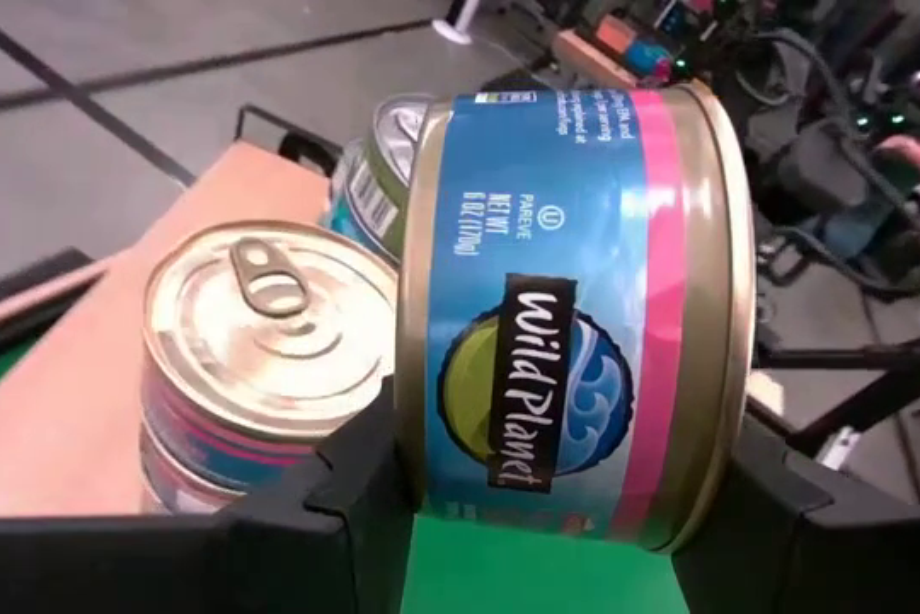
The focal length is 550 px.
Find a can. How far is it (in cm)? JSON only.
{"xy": [576, 314], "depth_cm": 7.9}
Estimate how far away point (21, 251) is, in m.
1.38
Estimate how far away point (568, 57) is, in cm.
184.3
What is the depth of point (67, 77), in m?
1.86
